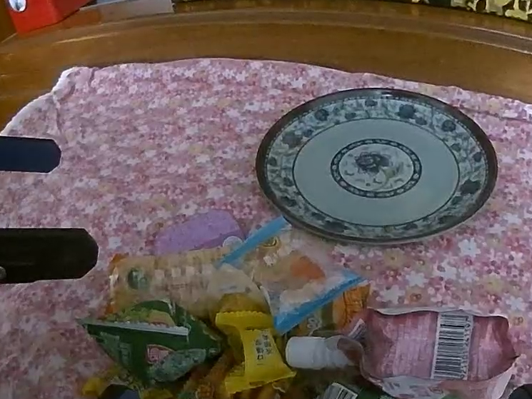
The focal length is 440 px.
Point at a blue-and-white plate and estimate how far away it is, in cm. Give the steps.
Location: (383, 166)
Edges: (256, 166), (496, 166)
Size in pixels = 496 - 256 = 240 px
Actual size ≈ 17.6 cm
Depth = focal length × actual size / size in pixels = 440 × 17.6 / 240 = 32.3 cm
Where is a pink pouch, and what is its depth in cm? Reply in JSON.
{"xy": [426, 356], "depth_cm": 15.5}
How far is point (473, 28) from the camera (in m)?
0.32
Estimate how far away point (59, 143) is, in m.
0.39
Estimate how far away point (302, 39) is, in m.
0.38
